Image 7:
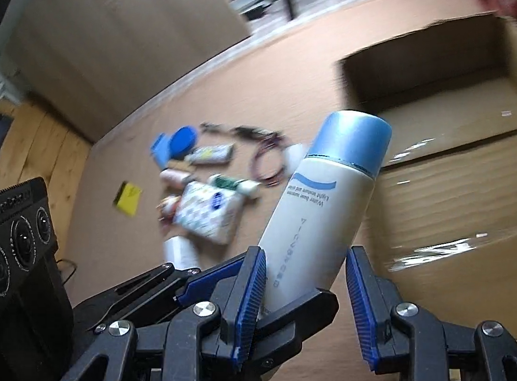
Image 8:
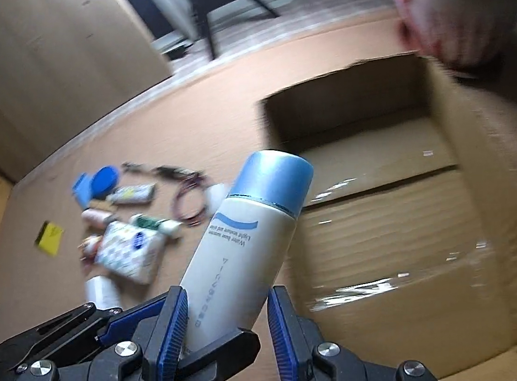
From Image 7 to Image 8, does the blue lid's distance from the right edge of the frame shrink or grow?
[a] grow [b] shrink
a
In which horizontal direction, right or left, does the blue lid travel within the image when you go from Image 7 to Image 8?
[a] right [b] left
b
